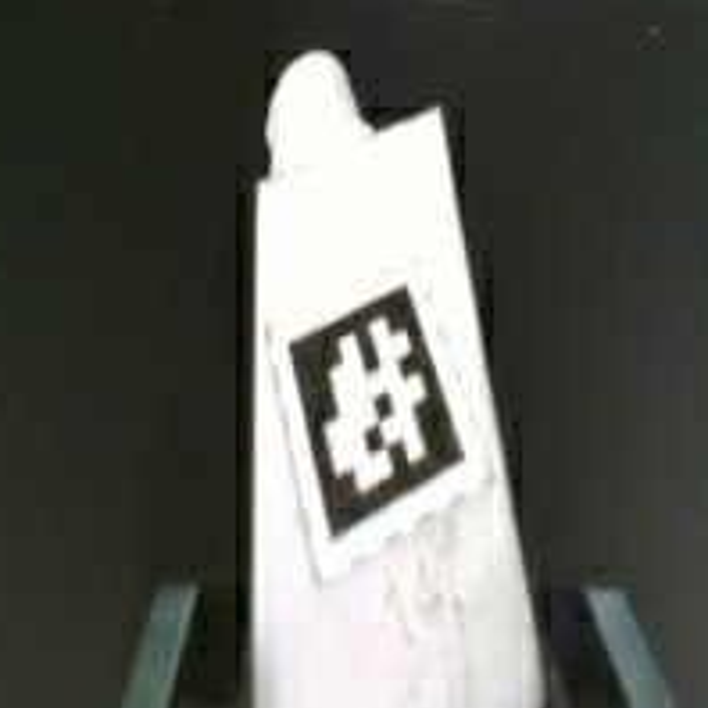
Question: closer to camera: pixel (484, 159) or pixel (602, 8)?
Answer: pixel (484, 159)

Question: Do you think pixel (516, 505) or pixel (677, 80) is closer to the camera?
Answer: pixel (516, 505)

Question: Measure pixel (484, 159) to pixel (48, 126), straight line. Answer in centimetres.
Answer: 12.0

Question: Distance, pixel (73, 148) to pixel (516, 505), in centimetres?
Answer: 12.5

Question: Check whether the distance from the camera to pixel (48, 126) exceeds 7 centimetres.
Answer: Yes.

